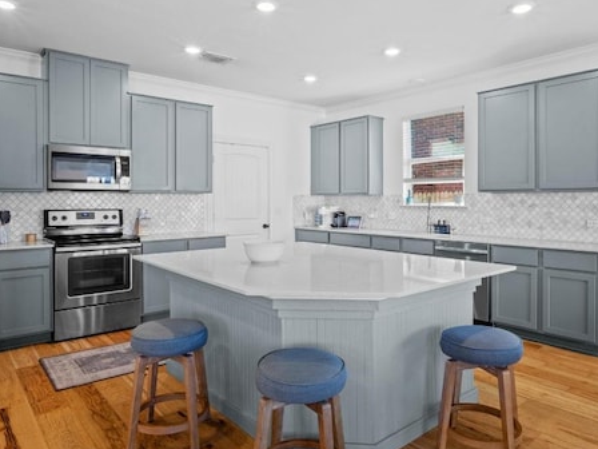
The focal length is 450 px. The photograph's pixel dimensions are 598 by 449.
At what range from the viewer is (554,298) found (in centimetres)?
392

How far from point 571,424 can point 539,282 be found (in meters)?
1.59

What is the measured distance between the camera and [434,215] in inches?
220

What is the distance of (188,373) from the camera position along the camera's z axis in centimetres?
239

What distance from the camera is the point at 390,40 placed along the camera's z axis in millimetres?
3986

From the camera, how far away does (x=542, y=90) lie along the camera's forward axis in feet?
13.6

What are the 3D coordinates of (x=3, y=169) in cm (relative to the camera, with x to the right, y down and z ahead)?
(-268, -51, 421)

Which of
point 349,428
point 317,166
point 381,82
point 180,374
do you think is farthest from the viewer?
point 317,166

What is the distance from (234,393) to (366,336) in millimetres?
938

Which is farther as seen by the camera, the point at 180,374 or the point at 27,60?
the point at 27,60

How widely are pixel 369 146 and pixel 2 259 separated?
4.20 m

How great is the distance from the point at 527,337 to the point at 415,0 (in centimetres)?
312

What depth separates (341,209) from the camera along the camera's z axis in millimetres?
6860

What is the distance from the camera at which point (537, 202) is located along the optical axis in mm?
4584

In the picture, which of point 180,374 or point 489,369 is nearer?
point 489,369

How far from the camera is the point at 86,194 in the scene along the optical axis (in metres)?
4.88

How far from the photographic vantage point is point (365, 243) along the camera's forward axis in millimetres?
5674

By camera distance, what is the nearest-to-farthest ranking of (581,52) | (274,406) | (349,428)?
(274,406) < (349,428) < (581,52)

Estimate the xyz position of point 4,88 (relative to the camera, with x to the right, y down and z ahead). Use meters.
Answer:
(-2.67, -1.24, 4.18)

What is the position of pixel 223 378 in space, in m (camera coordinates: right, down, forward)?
(-0.45, 0.92, 2.79)

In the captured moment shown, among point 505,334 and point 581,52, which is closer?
point 505,334

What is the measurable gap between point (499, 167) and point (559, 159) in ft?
1.99

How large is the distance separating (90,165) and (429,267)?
3.59 m
